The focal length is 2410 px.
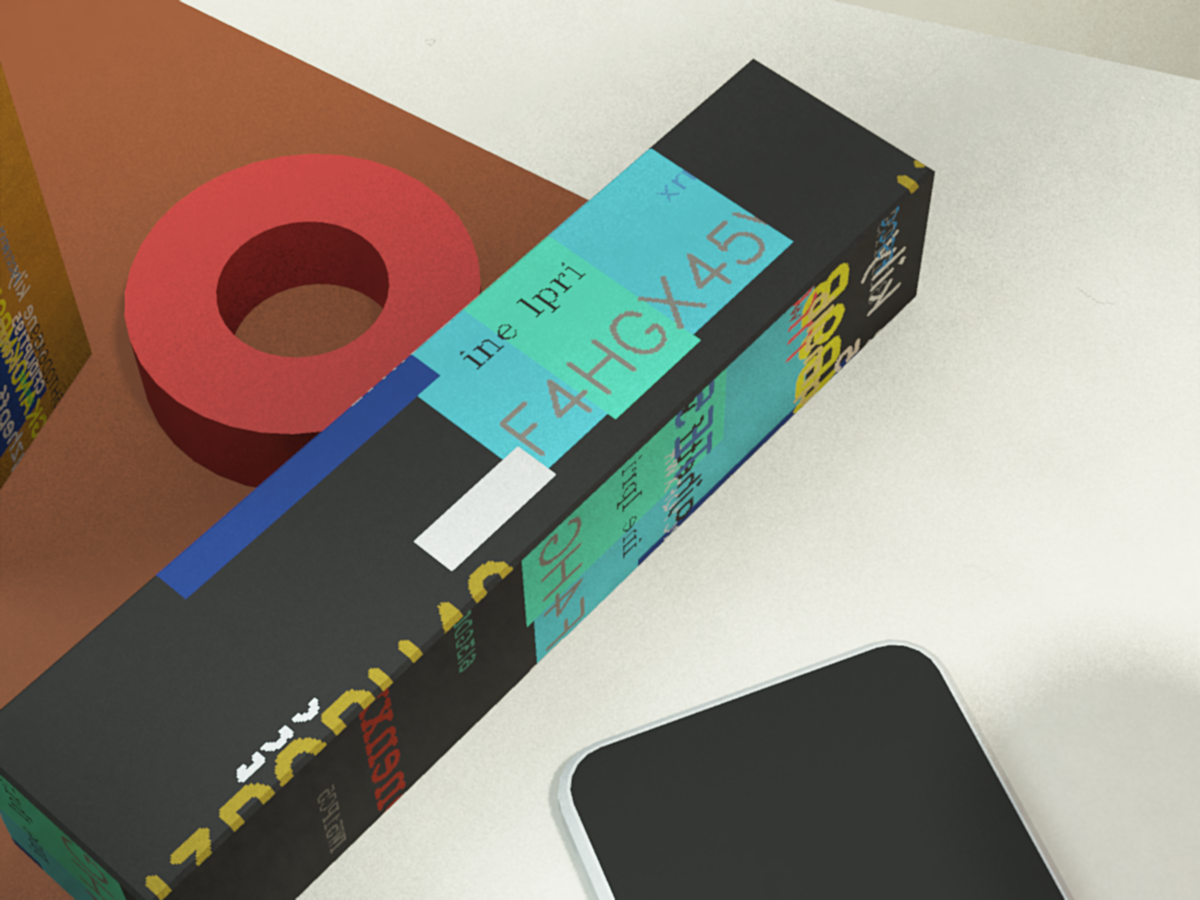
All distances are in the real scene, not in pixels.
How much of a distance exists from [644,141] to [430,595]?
141 millimetres

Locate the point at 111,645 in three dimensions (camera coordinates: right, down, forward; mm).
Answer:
(-77, 31, 380)

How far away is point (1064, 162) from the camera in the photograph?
0.485 metres

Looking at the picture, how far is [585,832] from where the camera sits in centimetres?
39.4

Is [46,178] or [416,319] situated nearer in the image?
[416,319]

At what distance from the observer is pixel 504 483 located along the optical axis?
397 millimetres

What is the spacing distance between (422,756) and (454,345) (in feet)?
0.230

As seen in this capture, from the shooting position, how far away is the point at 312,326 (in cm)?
46.4

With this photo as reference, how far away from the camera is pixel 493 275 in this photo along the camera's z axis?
470 mm

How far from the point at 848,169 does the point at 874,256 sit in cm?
1.6

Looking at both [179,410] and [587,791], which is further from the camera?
[179,410]

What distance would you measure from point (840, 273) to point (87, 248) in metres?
0.152

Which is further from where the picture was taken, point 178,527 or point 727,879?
point 178,527

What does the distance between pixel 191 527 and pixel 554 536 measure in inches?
3.15

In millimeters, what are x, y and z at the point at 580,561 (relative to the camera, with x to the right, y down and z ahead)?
(-3, 19, 408)

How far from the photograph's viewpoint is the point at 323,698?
14.74 inches

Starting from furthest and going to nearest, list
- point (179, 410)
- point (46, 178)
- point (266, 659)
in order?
1. point (46, 178)
2. point (179, 410)
3. point (266, 659)

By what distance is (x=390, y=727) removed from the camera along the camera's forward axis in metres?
0.386

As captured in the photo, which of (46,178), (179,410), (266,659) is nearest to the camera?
(266,659)

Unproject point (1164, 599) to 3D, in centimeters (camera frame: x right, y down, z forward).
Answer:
(10.0, 2.6, 42.7)

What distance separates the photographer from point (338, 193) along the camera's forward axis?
1.502ft

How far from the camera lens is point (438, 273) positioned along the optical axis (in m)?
0.446

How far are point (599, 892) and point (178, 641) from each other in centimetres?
7.9
